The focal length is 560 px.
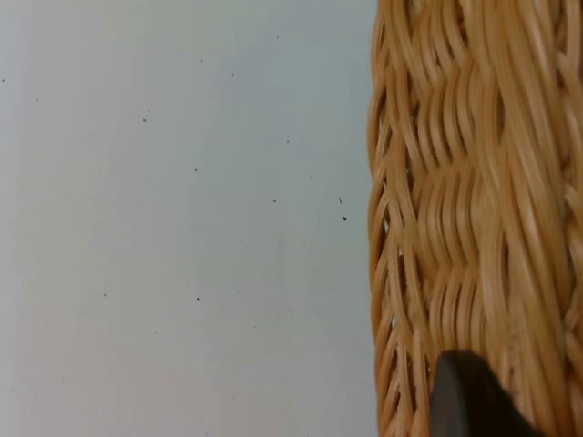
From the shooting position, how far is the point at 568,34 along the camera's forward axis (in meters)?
0.10

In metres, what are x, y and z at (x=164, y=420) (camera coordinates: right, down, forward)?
(-0.057, 0.084, 0.247)

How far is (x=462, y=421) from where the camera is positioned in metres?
0.09

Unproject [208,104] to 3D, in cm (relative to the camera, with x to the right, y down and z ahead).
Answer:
(-4.5, -6.4, 28.8)

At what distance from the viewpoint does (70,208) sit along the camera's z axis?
0.25 m

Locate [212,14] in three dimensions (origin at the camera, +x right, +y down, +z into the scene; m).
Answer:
(-0.044, -0.115, 0.302)

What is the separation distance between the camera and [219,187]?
28.0 cm

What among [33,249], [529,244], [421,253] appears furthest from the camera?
[33,249]

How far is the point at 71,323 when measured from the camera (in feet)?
0.79

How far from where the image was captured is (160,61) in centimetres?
28.1

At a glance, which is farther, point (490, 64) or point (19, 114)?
point (19, 114)

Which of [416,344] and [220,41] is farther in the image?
[220,41]

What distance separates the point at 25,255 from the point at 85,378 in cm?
5.7

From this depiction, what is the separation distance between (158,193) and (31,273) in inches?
2.54

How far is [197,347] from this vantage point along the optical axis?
25.9 cm

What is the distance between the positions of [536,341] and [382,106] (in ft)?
0.25

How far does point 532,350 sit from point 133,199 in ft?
0.67

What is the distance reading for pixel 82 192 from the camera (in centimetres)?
25.1

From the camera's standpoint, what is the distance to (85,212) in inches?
9.84

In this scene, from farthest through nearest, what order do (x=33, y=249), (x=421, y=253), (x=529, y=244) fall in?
(x=33, y=249) > (x=421, y=253) > (x=529, y=244)

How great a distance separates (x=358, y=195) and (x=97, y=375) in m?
0.17

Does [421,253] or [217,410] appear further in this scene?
[217,410]

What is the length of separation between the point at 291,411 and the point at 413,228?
6.82 inches
